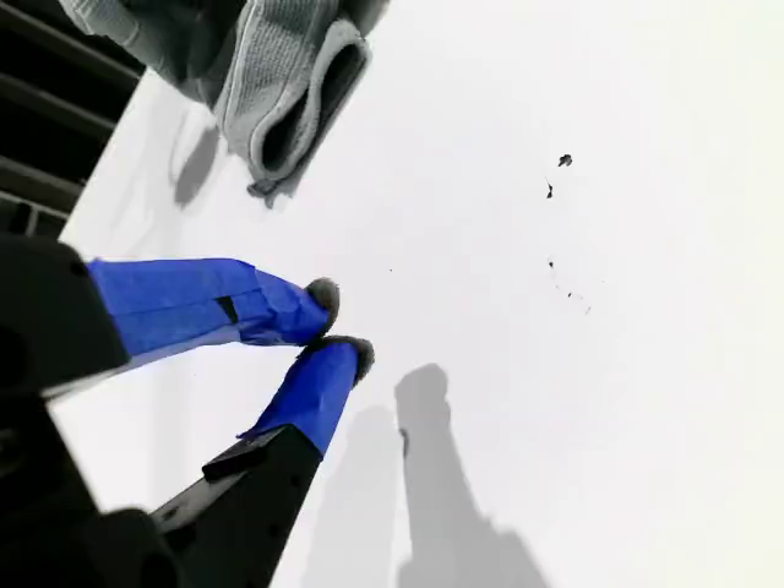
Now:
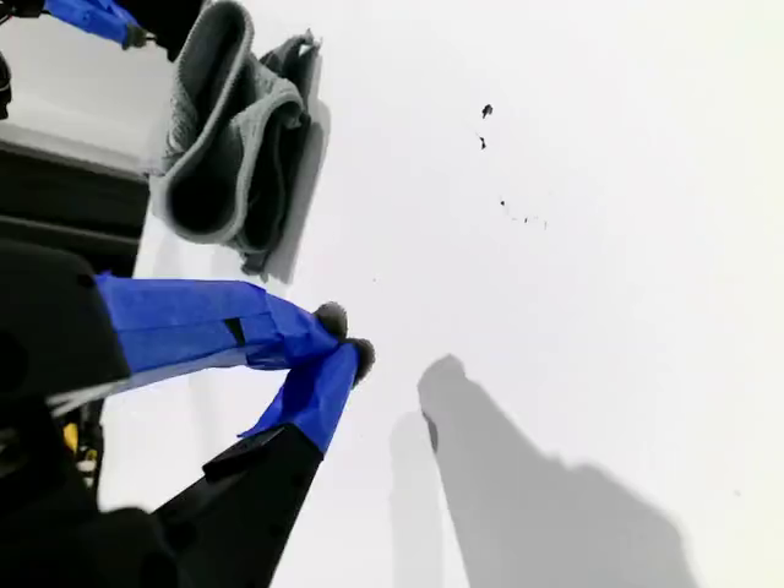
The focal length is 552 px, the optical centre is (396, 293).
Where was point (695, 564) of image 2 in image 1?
out of view
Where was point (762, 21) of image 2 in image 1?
out of view
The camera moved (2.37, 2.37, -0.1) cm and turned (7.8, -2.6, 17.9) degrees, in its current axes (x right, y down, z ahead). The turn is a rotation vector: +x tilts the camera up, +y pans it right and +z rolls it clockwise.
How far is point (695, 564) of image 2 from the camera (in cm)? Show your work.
Match in image 1: out of view, so can't triangulate
Depth by eye ≈ 9.0 cm
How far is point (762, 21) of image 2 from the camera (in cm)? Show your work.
Match in image 1: out of view, so can't triangulate
Depth by eye ≈ 9.4 cm
